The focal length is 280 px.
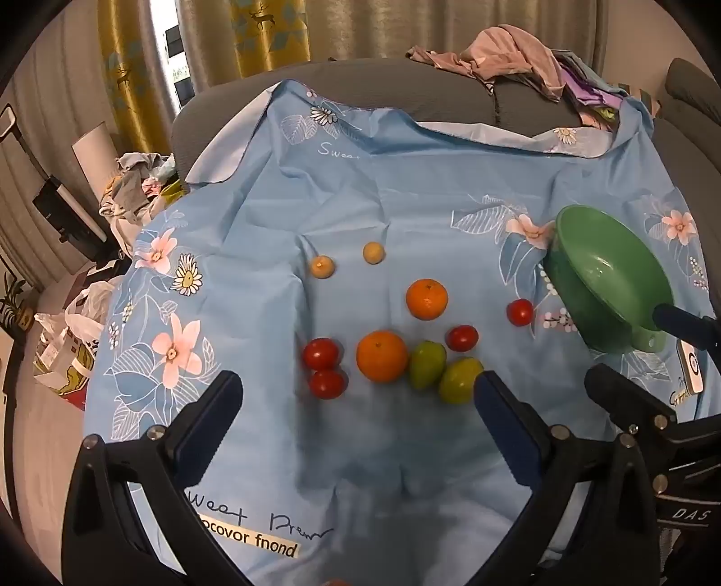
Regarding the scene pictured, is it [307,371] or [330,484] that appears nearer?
[330,484]

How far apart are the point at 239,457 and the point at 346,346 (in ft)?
0.489

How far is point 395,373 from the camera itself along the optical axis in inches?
8.80

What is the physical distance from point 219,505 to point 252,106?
62.4 cm

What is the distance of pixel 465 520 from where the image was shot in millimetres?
144

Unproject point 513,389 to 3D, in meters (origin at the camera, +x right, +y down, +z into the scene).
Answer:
(0.143, 0.089, 0.220)

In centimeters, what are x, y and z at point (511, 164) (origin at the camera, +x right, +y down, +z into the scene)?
(31.8, -27.6, 47.7)

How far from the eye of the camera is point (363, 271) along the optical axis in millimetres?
324

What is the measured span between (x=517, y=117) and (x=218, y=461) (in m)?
0.808

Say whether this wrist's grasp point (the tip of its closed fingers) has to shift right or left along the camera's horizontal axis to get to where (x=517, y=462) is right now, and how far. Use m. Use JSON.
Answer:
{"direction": "right", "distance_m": 0.049}

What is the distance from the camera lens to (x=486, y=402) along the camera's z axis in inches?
3.54

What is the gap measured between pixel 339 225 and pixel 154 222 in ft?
1.284

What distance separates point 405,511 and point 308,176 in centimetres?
46.2

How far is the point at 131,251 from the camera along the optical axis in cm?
48.0

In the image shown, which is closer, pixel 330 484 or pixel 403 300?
pixel 330 484

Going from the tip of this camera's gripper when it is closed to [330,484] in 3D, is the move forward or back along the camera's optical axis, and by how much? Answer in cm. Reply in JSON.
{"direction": "forward", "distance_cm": 3.1}

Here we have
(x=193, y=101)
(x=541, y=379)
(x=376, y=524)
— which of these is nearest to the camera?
(x=376, y=524)

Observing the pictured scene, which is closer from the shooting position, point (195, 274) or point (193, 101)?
point (195, 274)

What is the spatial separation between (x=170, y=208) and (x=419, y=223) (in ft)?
1.557

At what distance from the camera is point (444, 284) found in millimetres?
305

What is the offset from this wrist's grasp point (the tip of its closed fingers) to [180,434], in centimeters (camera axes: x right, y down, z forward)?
(-5.3, 0.6, -7.0)

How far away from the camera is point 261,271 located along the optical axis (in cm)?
29.2

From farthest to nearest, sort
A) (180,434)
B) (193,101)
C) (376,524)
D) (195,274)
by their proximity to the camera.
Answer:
(193,101), (195,274), (376,524), (180,434)

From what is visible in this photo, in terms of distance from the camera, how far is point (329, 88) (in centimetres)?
44.0

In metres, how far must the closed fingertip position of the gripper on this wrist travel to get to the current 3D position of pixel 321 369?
0.114

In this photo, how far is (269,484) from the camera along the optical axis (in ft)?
0.591

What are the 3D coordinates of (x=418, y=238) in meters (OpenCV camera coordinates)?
(0.072, -0.070, 0.336)
